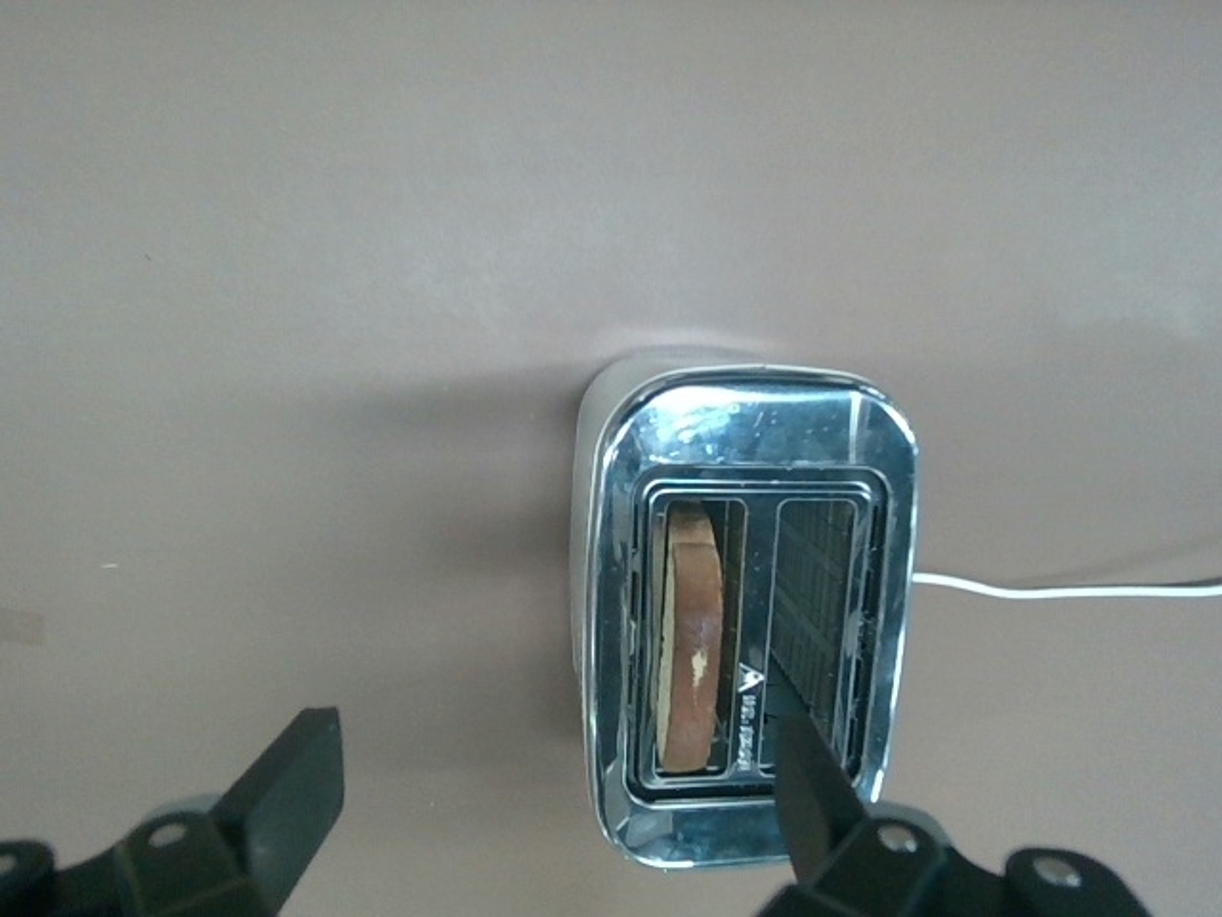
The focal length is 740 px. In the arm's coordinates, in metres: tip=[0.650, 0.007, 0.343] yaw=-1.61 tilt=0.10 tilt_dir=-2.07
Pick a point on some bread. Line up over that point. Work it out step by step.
Bread: pixel (684, 702)
Spot straight below the gripper: (549, 468)
Gap right in the picture ≈ 0.051 m
Gap up in the picture ≈ -0.062 m
Picture right, in the arm's axes = (cos(yaw), sin(yaw)) = (cos(-1.61), sin(-1.61)) = (-0.039, -0.999)
Picture up, in the arm's axes = (-sin(yaw), cos(yaw)) = (0.999, -0.039)
Move = gap right × picture right + gap up × picture up = 0.051 × (-0.039, -0.999) + (-0.062) × (0.999, -0.039) = (-0.064, -0.049) m
Goal = tip + move = (0.650, 0.007) + (-0.064, -0.049) = (0.586, -0.042) m
Length of the move = √((-0.064)² + (-0.049)²) = 0.081 m
Lined up before moving (within 0.02 m)? 0.081 ≥ 0.02, so no
